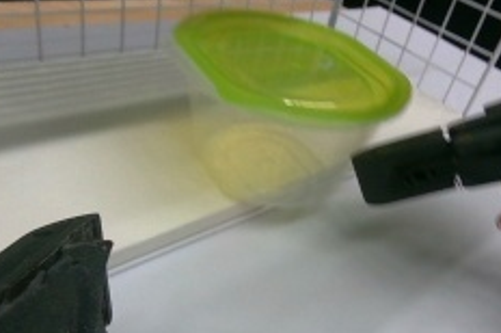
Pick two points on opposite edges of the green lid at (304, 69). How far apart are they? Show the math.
Physical span ~ 10.6 cm
Endpoints: (177, 44), (410, 91)
Span in pixels = sqrt((410 - 177)**2 + (91 - 44)**2) = 238 px
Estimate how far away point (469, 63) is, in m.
0.497
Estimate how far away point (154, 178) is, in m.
0.222
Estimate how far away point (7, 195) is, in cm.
19.1
